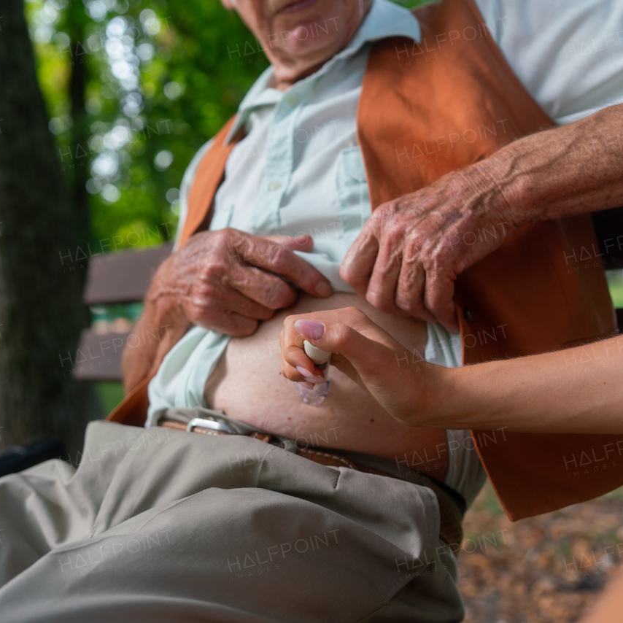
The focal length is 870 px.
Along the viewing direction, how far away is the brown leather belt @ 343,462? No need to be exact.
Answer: Approximately 98 cm.
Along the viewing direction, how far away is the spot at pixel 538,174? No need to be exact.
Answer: Approximately 94 cm.
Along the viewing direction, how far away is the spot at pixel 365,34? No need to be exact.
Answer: Approximately 119 cm.
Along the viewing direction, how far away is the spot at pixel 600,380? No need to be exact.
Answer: Approximately 77 cm.
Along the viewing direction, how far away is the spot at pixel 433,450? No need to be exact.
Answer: Approximately 100 cm.
